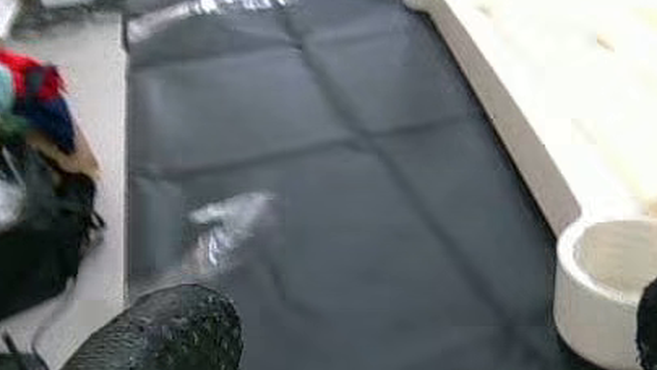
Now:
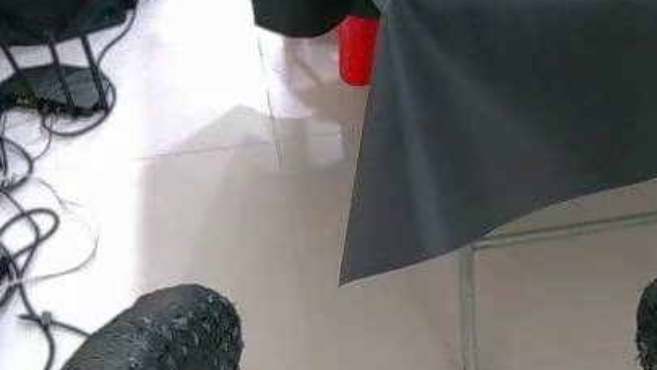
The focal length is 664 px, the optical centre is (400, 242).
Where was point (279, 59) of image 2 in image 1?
hidden
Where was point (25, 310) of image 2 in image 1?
out of view
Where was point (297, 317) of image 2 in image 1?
out of view
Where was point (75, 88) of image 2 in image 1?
out of view
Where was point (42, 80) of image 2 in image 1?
out of view
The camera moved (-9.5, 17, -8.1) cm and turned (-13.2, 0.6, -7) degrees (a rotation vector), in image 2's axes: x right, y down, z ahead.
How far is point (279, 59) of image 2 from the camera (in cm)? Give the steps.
In image 1: hidden, so can't triangulate
Depth ≈ 130.0 cm
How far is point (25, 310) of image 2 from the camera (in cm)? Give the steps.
In image 1: out of view, so can't triangulate
Depth ≈ 92.6 cm
